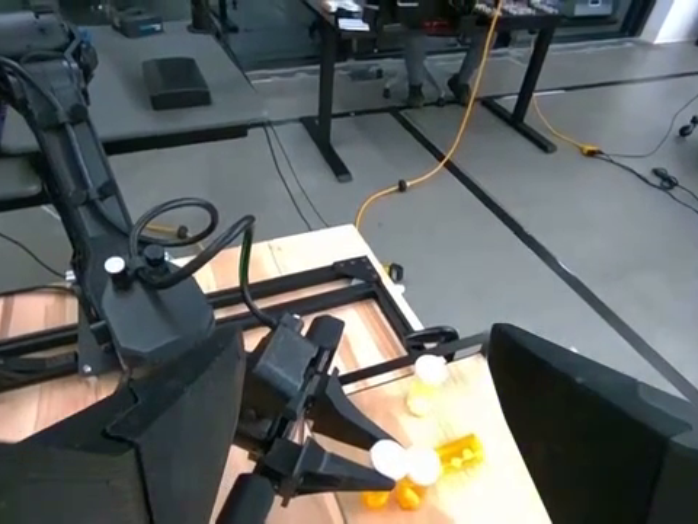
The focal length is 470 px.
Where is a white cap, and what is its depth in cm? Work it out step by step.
Position in the image: (388, 453)
Edge pixels: (388, 440), (388, 476)
Apparent span = 476 - 440 = 36 px
True span ≈ 2.5 cm
Depth = focal length * true span / apparent span = 470 * 2.5 / 36 = 32.6 cm
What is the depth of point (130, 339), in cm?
30.1
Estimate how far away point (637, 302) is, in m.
1.99
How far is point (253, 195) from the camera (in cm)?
241.5
